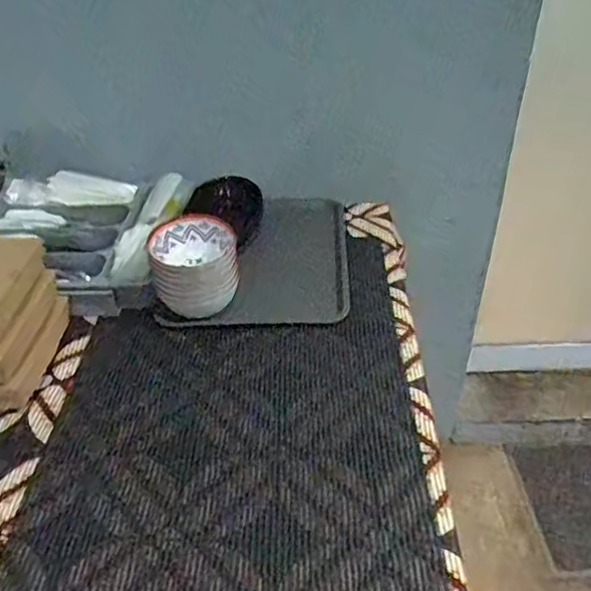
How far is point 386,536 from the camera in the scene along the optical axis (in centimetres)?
60.3

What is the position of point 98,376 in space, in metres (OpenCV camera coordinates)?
(-0.263, 0.109, 0.805)

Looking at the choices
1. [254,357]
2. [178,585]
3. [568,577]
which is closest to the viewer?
[178,585]

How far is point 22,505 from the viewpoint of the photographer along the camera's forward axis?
65.8cm

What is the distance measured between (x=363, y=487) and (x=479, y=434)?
4.125 ft

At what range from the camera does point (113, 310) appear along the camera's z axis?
905mm

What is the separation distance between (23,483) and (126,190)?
1.975ft

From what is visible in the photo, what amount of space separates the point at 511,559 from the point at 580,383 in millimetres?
649

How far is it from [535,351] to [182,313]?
1374 mm

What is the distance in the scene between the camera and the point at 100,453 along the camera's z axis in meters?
0.70

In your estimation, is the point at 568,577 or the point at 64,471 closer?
the point at 64,471

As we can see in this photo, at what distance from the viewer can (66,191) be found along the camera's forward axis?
1114 millimetres

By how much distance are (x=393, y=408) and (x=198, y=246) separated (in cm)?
37.1

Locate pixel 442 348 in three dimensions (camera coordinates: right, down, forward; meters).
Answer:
(0.461, 0.166, 1.858)

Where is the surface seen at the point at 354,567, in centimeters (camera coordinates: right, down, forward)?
(5.8, 26.4, 58.4)

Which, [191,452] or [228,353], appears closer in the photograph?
[191,452]

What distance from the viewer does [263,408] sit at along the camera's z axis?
73.9 cm

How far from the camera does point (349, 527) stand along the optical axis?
0.62 m

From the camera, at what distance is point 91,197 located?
1109 millimetres

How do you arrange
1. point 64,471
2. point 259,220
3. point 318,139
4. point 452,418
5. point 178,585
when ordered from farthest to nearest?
point 452,418 → point 259,220 → point 318,139 → point 64,471 → point 178,585

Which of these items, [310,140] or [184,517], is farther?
[310,140]

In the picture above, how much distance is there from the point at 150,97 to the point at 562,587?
57.42 inches

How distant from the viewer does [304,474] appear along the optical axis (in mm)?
667
